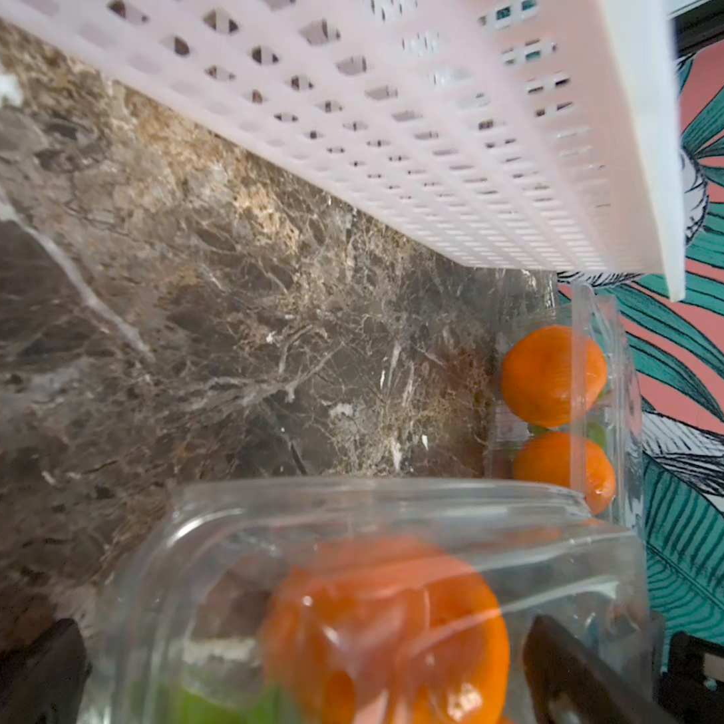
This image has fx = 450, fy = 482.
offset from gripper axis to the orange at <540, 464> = Right: 0.16 meters, then down: 0.09 meters
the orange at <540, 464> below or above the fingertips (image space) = Above
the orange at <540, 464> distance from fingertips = 0.26 meters
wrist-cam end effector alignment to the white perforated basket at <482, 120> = Right: 0.04 meters, then up: 0.09 meters
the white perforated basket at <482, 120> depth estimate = 0.10 meters
